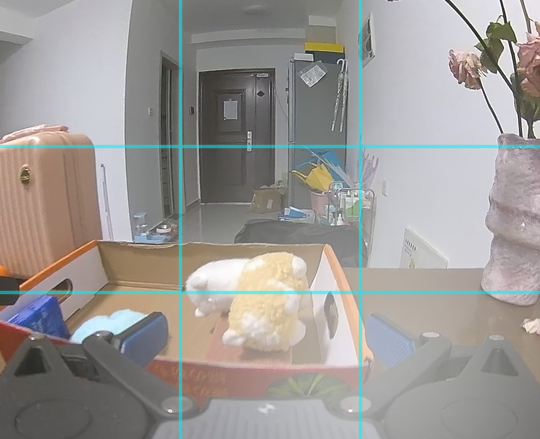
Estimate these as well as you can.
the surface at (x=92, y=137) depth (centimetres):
238.9
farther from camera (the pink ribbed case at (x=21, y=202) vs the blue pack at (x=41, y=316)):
pink ribbed case
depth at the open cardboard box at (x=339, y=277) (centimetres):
27.8
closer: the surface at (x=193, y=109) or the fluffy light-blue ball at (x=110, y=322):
fluffy light-blue ball at (x=110, y=322)
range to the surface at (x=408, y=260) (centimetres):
123.2
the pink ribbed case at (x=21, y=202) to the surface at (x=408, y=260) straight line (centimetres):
134.1
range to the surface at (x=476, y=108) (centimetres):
72.0
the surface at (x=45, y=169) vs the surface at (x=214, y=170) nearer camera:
surface at (x=45, y=169)
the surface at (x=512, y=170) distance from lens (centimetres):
31.1
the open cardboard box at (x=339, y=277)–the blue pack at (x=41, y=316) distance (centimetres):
29.8
